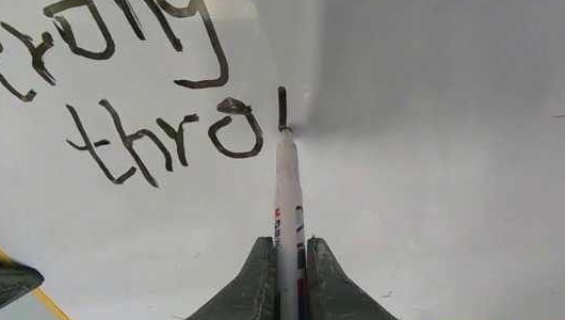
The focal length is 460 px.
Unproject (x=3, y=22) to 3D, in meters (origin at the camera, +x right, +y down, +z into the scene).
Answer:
(-0.095, -0.047, 0.162)

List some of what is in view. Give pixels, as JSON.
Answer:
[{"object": "white marker", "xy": [286, 182]}]

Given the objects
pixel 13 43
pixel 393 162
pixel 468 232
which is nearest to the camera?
pixel 13 43

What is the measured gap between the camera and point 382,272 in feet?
0.806

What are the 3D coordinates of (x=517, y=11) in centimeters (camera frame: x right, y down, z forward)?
(7.6, -4.8, 14.9)

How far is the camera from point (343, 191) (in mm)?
207

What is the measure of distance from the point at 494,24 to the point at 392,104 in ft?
0.141

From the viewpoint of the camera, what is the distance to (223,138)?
0.628 ft

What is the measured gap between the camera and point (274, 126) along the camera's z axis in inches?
7.31

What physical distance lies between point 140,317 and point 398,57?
23.0 centimetres

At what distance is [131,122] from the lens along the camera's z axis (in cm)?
18.8

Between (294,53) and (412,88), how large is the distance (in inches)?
1.77

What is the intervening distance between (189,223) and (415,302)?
0.140 m

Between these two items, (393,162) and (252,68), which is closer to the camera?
(252,68)

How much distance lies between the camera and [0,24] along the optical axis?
162mm

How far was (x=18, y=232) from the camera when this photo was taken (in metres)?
0.238

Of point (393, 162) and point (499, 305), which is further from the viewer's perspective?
point (499, 305)

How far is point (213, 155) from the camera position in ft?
0.650
